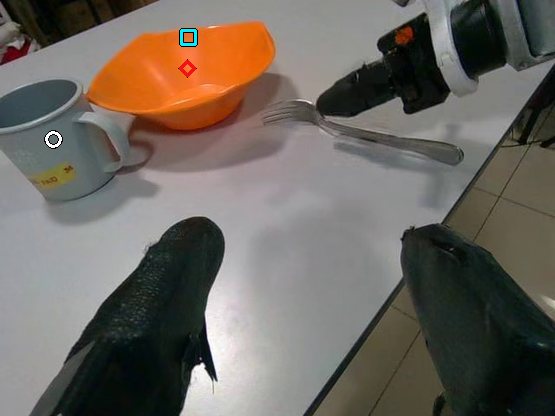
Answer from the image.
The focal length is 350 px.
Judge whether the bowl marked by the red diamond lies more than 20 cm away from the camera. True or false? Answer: True
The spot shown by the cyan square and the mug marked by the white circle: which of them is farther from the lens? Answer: The spot shown by the cyan square
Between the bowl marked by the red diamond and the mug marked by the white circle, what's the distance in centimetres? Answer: About 19.0 cm
